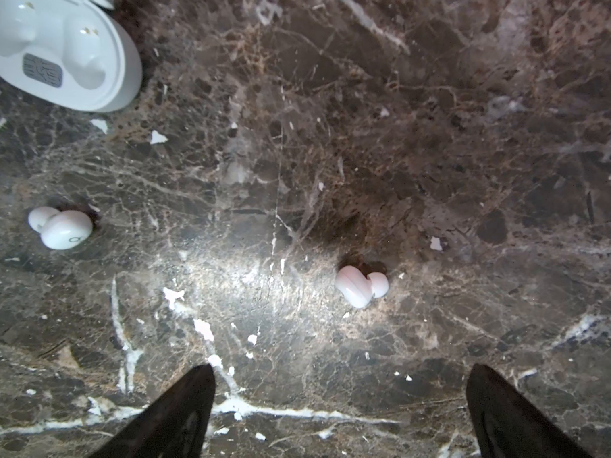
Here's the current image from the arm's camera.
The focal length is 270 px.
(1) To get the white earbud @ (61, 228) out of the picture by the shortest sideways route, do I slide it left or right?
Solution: Left
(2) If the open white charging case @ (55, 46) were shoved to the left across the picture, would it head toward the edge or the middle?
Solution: The edge
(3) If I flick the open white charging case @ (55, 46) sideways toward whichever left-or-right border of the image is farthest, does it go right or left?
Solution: Right
